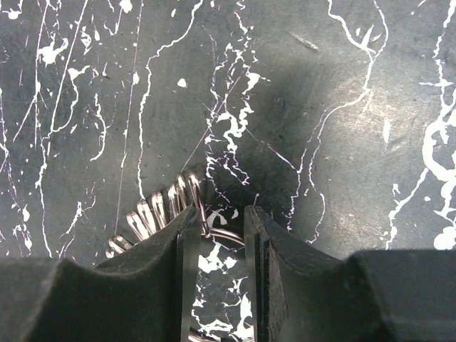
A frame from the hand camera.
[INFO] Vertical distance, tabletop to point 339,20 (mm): 0
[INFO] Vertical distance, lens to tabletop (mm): 143
